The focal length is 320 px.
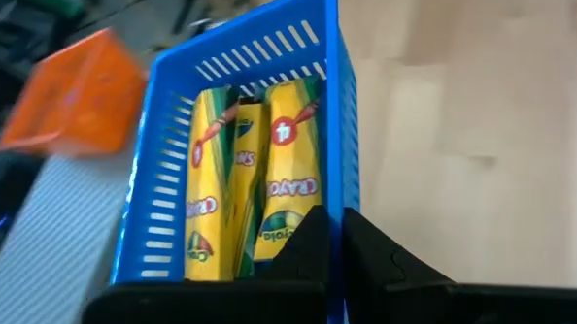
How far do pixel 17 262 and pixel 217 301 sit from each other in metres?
0.406

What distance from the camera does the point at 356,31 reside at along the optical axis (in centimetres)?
39.2

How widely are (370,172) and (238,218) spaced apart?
0.605 ft

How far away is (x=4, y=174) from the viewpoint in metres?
2.208

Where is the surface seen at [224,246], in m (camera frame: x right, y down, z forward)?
(-0.030, 0.040, 0.148)

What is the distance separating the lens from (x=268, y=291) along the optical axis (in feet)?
0.115

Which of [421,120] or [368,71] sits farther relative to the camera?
[368,71]

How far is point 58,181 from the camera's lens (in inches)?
13.90

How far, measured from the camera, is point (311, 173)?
14.7 centimetres

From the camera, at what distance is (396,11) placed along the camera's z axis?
14.52 inches

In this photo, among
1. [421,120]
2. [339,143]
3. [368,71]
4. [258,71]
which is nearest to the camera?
[339,143]

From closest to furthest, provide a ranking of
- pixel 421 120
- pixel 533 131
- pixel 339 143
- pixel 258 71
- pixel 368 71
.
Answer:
pixel 339 143
pixel 258 71
pixel 533 131
pixel 421 120
pixel 368 71

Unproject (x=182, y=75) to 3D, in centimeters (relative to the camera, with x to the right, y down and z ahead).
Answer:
(-6.7, -5.5, 20.1)

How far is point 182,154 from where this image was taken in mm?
192

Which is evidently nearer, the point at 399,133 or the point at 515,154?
the point at 515,154

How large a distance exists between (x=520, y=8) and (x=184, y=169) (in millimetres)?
336

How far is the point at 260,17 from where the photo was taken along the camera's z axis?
16.1 centimetres

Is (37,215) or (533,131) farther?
(37,215)

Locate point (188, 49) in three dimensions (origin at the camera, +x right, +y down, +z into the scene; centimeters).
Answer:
(-5.8, -6.6, 18.7)

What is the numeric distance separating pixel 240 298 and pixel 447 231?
257 millimetres

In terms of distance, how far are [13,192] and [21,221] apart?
8.136 feet

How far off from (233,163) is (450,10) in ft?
1.005

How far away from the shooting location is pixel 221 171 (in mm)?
161
